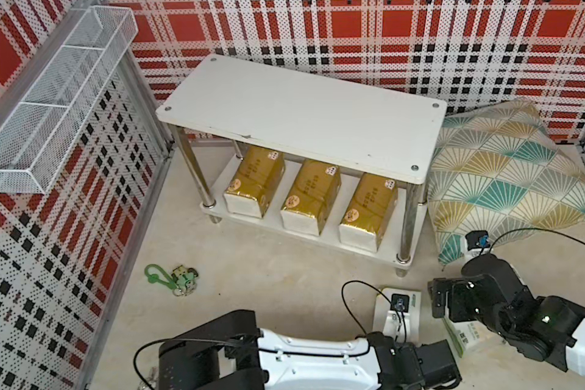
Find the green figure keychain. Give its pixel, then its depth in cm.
(182, 281), 95.4 cm
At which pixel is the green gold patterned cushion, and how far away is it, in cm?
(498, 169), 95.3 cm
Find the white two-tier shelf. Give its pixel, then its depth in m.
(342, 166), 0.741 m
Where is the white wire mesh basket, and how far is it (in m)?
(25, 157), 0.694 m
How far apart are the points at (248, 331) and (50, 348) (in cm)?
57.5
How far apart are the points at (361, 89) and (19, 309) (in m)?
0.699
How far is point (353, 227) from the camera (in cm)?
89.6
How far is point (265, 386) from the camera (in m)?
0.442
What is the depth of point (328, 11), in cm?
98.7
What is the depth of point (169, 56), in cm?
107.6
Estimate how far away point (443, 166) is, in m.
0.981
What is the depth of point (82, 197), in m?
0.918
